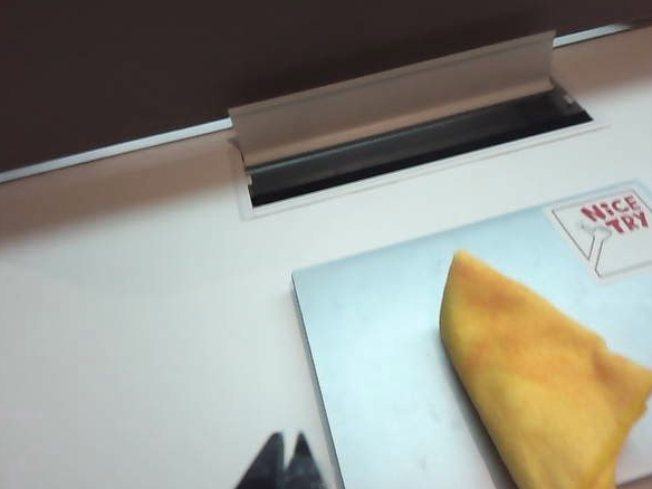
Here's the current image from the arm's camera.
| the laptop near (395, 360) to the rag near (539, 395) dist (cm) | 11 |
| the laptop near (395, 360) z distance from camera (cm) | 37 |
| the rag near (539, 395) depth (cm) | 29 |
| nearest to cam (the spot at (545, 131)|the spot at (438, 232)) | spot at (438, 232) |
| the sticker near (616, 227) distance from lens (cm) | 42 |
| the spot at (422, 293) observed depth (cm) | 40 |
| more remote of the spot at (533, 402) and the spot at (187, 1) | spot at (187, 1) |
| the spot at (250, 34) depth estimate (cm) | 51 |
